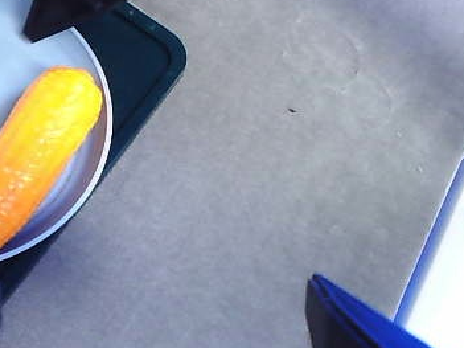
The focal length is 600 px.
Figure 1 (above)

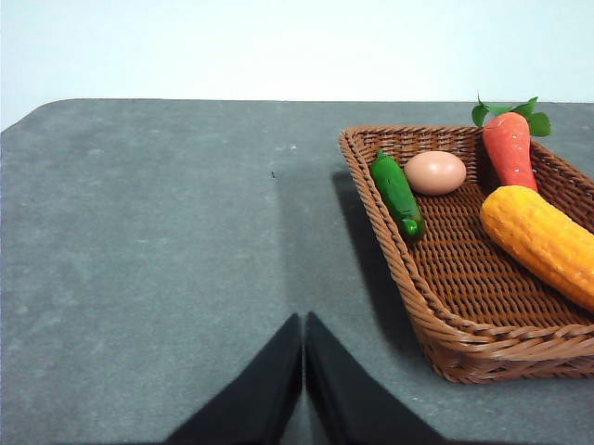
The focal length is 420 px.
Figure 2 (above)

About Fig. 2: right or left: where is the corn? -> right
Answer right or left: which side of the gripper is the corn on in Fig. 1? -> left
